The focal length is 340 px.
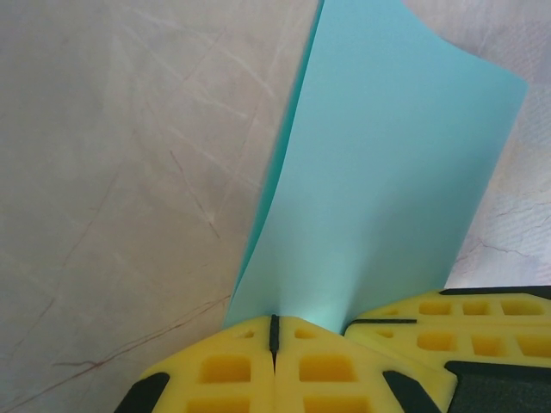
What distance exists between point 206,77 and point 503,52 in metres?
0.104

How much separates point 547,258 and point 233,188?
0.255 meters

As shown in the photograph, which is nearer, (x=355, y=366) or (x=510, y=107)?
(x=355, y=366)

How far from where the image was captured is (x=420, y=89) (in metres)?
0.091

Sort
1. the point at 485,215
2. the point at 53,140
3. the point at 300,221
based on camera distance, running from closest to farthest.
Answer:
the point at 53,140
the point at 300,221
the point at 485,215

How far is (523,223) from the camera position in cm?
17.6

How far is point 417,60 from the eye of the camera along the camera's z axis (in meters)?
0.086

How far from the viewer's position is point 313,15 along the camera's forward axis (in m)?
0.065

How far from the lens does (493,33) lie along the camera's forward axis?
101mm

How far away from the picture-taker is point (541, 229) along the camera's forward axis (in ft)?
0.650

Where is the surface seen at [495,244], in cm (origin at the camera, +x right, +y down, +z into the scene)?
(10.9, 1.8, 16.2)

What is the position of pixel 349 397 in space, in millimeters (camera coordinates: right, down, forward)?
(14, 33, 58)

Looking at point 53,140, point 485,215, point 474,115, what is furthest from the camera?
point 485,215

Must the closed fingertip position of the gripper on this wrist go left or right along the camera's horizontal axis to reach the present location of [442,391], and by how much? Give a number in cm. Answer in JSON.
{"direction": "right", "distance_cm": 4.0}

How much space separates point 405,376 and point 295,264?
34 mm

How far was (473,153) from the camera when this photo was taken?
0.119m

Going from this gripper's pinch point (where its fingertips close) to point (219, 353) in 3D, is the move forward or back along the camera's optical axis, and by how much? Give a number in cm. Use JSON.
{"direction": "back", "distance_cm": 2.2}

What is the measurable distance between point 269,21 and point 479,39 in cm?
7.5

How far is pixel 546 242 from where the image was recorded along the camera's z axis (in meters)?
0.212

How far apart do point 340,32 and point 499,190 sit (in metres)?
0.115

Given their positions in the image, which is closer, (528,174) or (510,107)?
(510,107)

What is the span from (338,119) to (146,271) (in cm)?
5.2

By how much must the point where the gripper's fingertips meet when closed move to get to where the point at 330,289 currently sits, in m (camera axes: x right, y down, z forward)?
(0.016, -0.012, 0.004)

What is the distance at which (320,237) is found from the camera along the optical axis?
87 mm

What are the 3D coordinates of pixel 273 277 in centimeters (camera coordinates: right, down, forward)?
(0.1, 1.7, 8.2)

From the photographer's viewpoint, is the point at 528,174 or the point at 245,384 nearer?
the point at 245,384

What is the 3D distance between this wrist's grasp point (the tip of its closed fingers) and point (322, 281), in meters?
0.020
